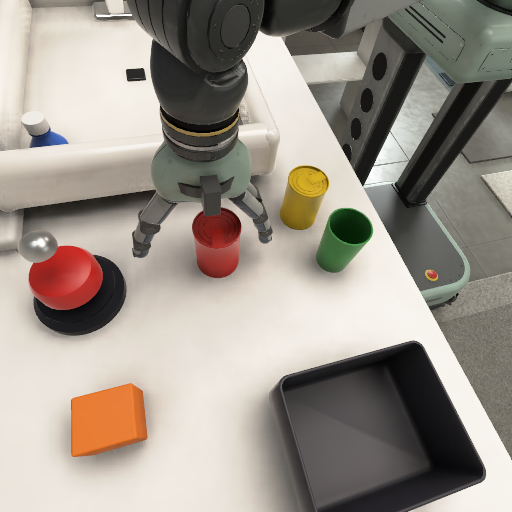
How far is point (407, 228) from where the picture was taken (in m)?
1.32

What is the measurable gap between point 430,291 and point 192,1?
48.51 inches

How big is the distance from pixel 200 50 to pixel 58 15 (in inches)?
25.06

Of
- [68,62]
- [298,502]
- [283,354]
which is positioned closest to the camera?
[298,502]

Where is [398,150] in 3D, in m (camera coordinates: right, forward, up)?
(0.843, 1.953, 0.624)

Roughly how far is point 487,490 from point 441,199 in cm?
173.1

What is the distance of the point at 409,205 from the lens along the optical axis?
1.38 meters

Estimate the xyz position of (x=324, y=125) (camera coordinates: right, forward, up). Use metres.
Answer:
(0.123, 0.595, 0.235)

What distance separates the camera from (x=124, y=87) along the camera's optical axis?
1.711 feet

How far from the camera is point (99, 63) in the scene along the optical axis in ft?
1.79

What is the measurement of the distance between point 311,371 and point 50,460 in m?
0.26

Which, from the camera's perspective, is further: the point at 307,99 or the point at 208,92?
the point at 307,99

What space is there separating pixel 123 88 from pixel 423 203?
4.159 feet

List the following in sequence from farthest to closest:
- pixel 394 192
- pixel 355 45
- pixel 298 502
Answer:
pixel 355 45, pixel 394 192, pixel 298 502

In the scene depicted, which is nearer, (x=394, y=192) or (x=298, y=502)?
(x=298, y=502)

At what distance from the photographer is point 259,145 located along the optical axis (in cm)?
43.2

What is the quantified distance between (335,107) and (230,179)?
2088 mm

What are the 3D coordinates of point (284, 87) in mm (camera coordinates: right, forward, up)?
(55, 641, 327)

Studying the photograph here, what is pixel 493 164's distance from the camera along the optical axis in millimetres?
1966

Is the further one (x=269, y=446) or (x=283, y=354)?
(x=283, y=354)

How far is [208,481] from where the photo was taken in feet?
1.05

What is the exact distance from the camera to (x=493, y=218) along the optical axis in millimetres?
1753

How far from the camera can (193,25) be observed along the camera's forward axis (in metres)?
0.16
